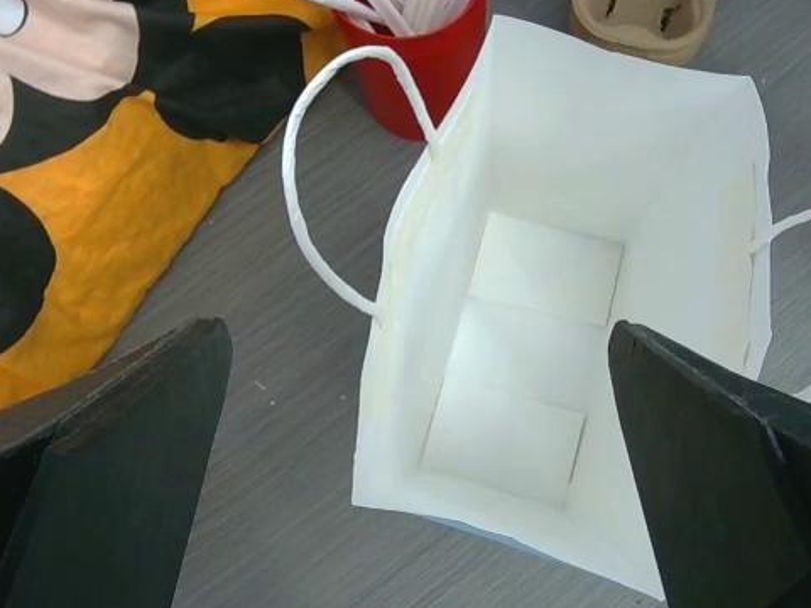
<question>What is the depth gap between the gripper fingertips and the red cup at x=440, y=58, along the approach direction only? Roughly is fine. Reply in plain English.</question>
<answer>The forward offset of the red cup at x=440, y=58 from the gripper's fingertips along the approach axis is 30 cm.</answer>
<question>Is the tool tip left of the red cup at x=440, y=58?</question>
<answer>Yes.</answer>
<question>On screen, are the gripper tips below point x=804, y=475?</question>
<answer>No.</answer>
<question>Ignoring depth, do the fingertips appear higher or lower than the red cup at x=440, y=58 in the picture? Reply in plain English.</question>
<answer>The fingertips are lower in the picture.</answer>
